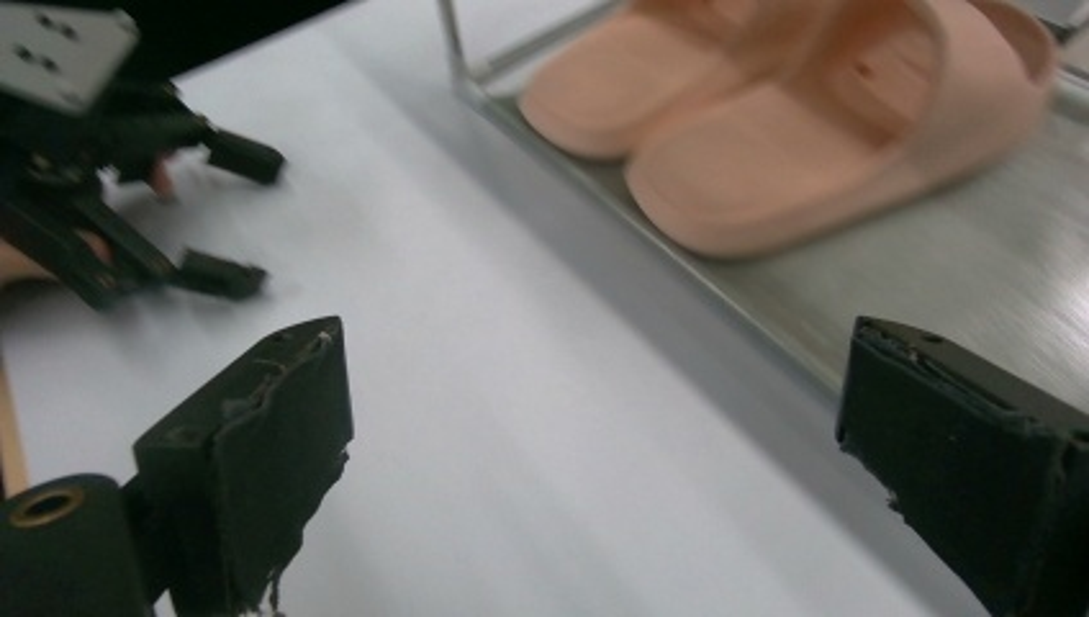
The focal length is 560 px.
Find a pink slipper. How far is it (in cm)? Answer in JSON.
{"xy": [938, 68], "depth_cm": 25.1}
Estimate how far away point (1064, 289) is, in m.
0.261
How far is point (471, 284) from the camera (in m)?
0.292
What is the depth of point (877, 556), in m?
0.210
